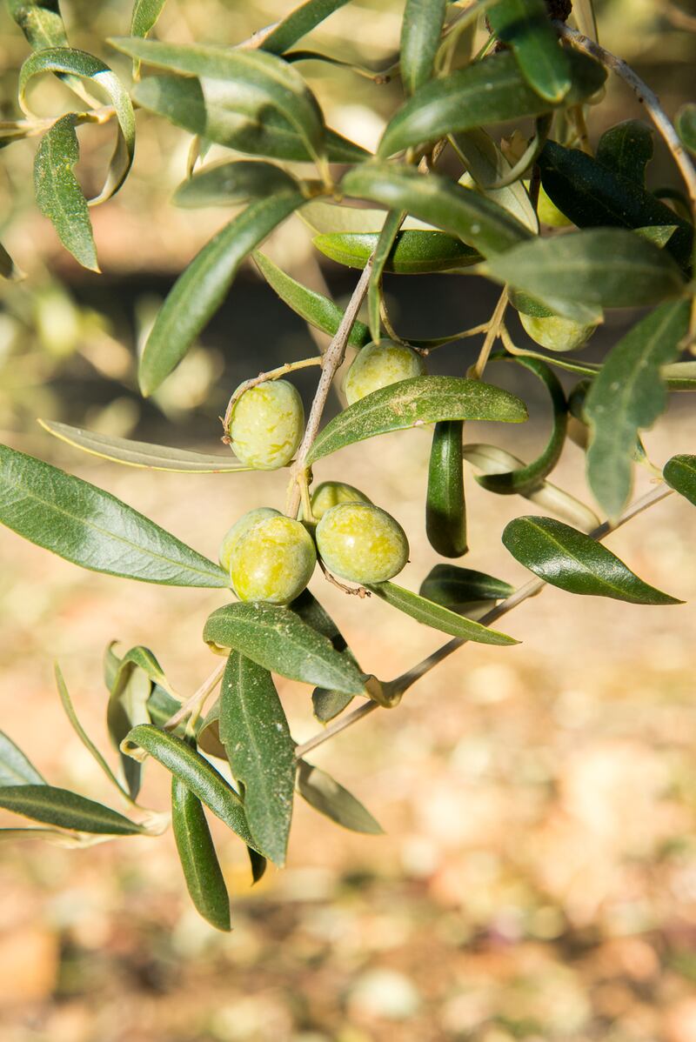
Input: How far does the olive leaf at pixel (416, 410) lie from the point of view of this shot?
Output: 0.318 meters
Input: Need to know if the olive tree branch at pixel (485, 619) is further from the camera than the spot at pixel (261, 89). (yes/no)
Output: Yes
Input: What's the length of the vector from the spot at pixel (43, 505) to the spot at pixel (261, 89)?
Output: 0.121 meters
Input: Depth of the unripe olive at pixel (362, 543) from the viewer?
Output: 0.321 meters
